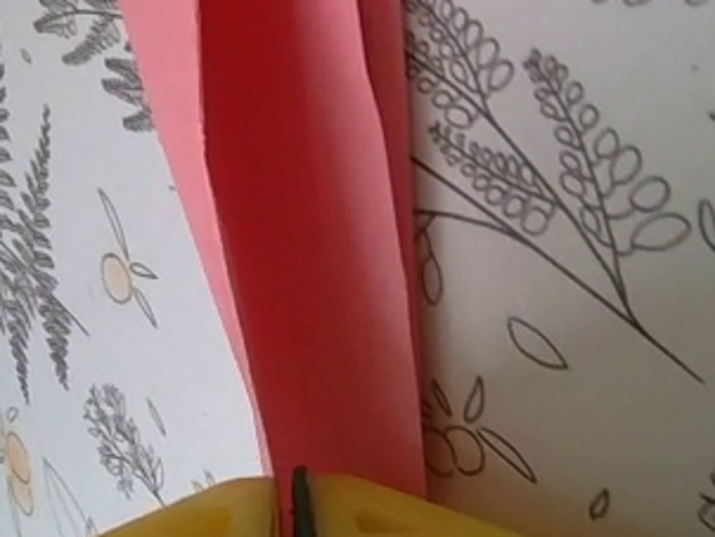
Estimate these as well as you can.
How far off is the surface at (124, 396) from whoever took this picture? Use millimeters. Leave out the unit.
146
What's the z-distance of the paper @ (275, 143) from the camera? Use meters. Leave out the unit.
0.094
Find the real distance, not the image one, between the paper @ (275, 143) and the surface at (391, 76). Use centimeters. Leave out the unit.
1.4
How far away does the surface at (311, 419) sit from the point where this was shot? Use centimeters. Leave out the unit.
9.9
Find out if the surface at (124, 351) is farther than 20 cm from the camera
no
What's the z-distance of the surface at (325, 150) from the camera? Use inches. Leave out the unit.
3.6
